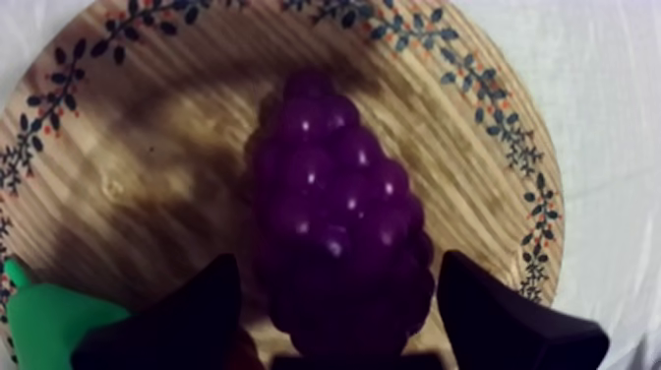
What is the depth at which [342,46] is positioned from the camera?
0.154m

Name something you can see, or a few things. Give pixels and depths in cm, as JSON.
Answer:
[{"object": "pear", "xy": [44, 319], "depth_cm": 11.7}, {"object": "round wooden board", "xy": [147, 148], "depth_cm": 15.1}]

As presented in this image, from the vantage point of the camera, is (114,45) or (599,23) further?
(599,23)

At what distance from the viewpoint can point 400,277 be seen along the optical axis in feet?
0.401

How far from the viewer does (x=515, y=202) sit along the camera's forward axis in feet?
0.599

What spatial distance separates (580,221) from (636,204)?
0.242 feet

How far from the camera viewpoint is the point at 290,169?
0.417 ft

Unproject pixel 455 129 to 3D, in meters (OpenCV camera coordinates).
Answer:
(0.059, -0.027, 0.171)

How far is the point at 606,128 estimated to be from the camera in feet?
0.663

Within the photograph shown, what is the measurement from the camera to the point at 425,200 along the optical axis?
0.589ft

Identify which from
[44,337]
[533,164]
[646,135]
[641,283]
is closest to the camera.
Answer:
[44,337]

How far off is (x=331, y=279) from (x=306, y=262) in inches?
0.41

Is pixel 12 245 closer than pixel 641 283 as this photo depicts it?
Yes

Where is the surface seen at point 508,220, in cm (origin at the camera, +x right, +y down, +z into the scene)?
(9.4, 1.7, 18.5)

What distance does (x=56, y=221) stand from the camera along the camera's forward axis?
0.474 feet

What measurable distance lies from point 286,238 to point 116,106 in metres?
0.094

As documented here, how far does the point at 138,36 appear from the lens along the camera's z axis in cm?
13.6

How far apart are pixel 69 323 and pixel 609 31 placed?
0.346 meters
